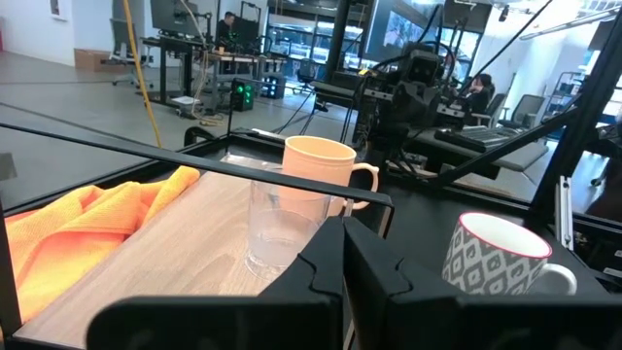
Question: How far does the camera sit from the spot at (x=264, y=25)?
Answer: The camera is 4944 millimetres from the spot at (x=264, y=25).

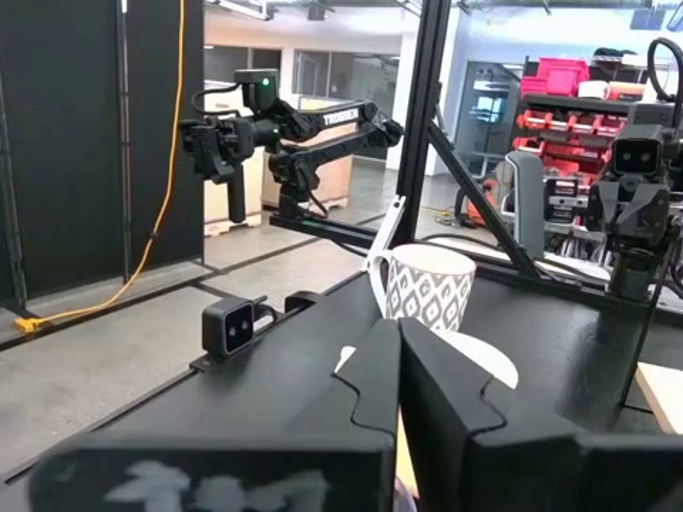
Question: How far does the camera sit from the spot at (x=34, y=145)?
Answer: The camera is 2169 millimetres from the spot at (x=34, y=145).

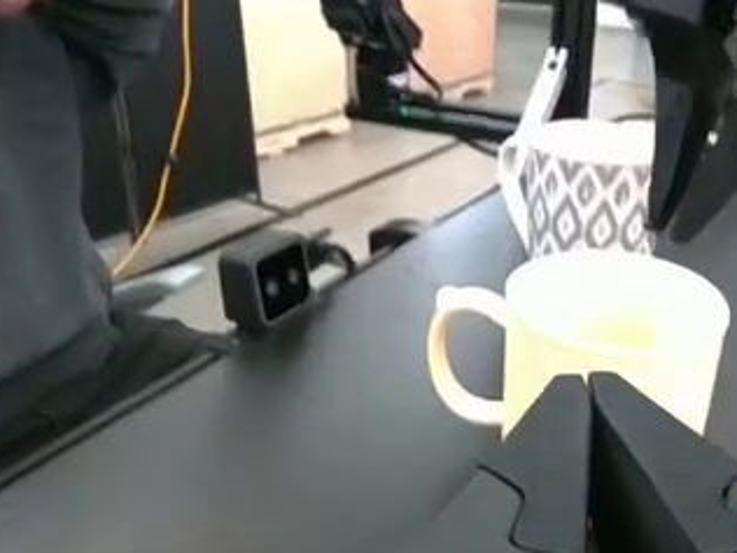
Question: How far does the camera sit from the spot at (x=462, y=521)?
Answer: The camera is 63 millimetres from the spot at (x=462, y=521).

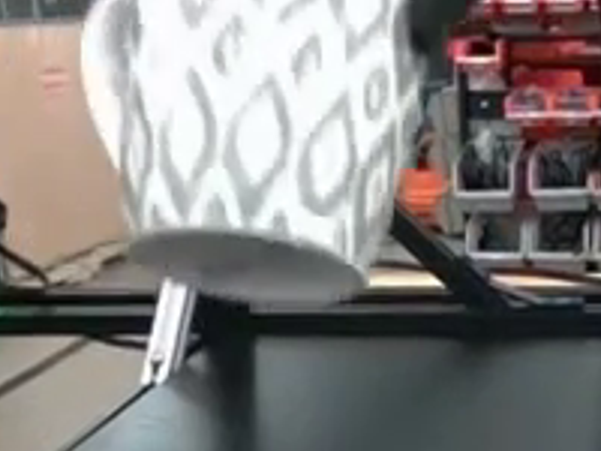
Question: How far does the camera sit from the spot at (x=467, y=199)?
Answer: The camera is 2677 millimetres from the spot at (x=467, y=199).

